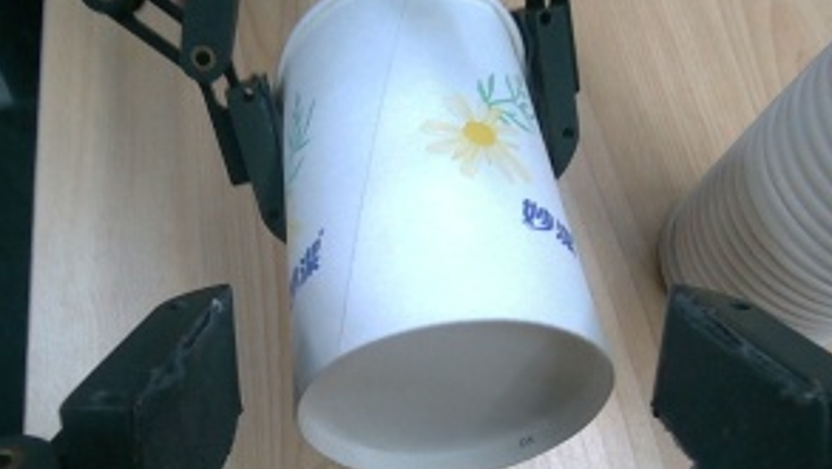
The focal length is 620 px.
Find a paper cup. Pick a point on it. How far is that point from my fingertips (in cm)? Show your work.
Where the fingertips would meet: pixel (442, 322), depth ~ 11.2 cm
Paper cup: pixel (455, 365), depth ~ 9.6 cm
Ahead = object depth - fingertip depth = 9.6 - 11.2 = -1.6 cm
Right of the fingertips ~ 0.1 cm
Down from the fingertips ~ 0.6 cm
Total distance = sqrt(ahead**2 + right**2 + down**2) = sqrt((-1.6)**2 + 0.1**2 + 0.6**2) = 1.7 cm
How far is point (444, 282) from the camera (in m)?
0.089
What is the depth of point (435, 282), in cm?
9.0
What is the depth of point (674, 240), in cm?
22.5
